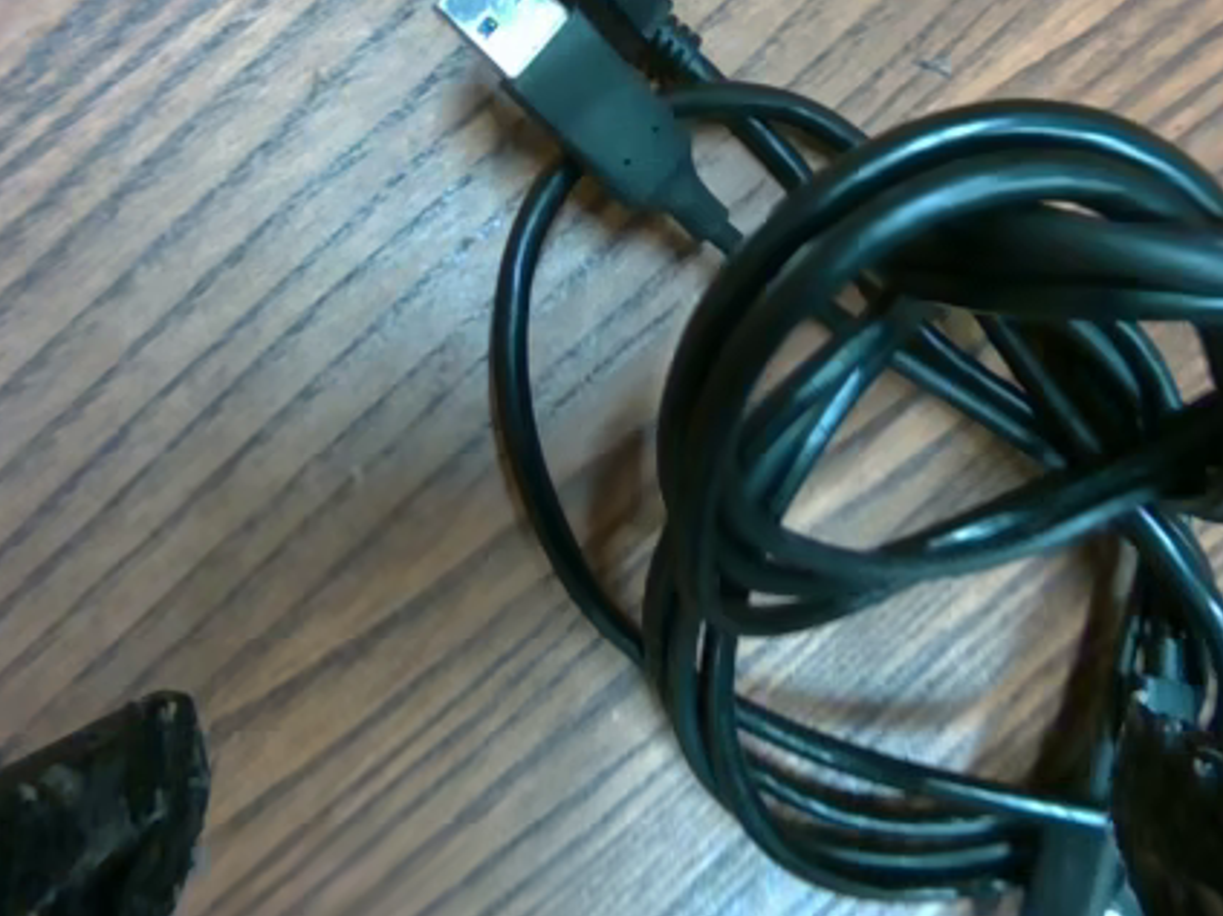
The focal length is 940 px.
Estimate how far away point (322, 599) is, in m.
0.14
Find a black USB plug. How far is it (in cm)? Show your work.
Pixel: (579, 88)
Edges: (556, 138), (629, 68)
Span in pixels = √((629 - 556)² + (138 - 68)²) = 101 px
True span ≈ 1.4 cm
Distance = focal length · true span / span in pixels = 940 · 1.4 / 101 = 13.0 cm
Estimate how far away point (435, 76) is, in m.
0.15
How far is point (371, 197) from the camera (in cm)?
14.5
